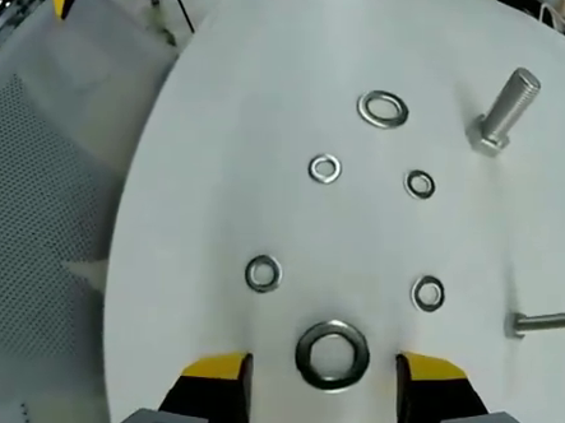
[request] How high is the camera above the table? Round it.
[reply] 5in
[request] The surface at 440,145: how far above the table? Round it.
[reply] 0in
